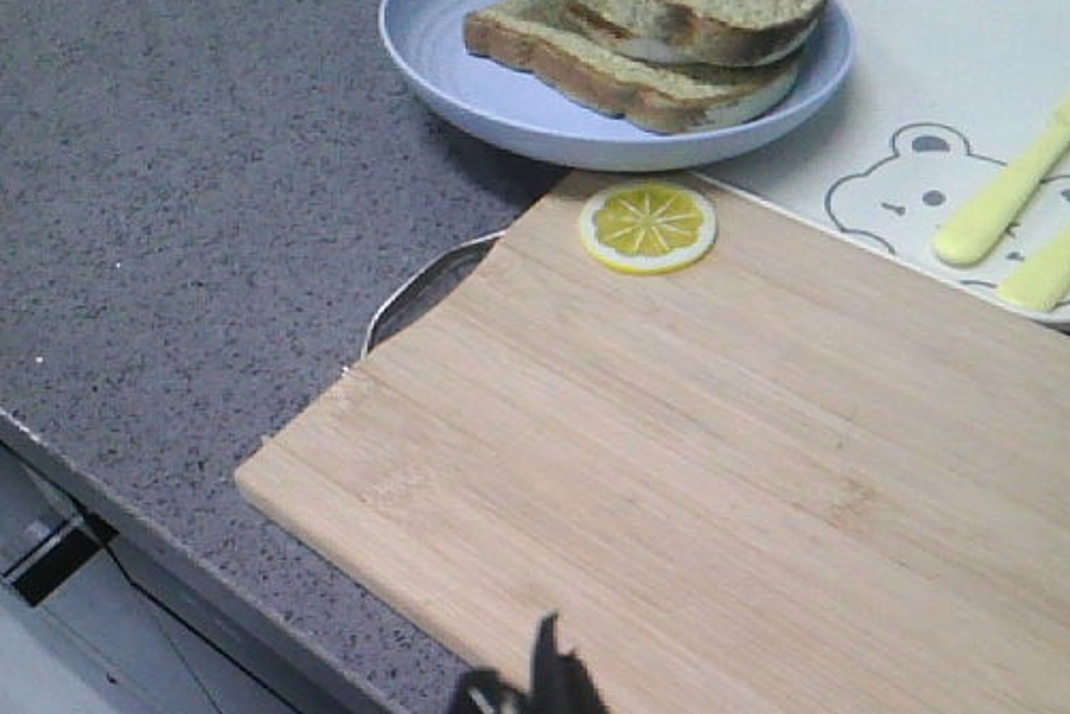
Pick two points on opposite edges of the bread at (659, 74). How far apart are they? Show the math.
True size: about 15.1 cm
Edges: (467, 20), (769, 106)
Size in the image = sqrt((769 - 467)^2 + (106 - 20)^2) = 314 px
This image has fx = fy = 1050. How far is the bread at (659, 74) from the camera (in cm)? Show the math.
Distance = focal length * true size / size in the image = 1050 * 15.1 / 314 = 50.5 cm
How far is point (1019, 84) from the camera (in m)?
0.518
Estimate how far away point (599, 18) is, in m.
0.485
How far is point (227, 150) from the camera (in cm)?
52.0
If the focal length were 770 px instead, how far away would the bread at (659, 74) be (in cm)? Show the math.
Distance = focal length * true size / size in the image = 770 * 15.1 / 314 = 37.0 cm
